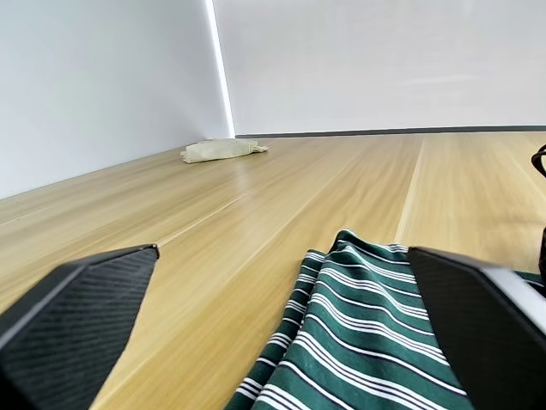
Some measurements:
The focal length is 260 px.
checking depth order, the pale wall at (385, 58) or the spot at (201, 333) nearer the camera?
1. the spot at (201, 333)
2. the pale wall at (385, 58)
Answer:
1.
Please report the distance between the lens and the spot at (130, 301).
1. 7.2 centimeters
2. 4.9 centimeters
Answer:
1.
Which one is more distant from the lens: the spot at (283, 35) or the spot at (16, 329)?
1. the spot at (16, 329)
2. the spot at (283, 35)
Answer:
2.
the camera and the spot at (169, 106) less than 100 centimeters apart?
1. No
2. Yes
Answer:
2.
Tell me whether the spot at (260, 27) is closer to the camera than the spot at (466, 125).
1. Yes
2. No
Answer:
2.
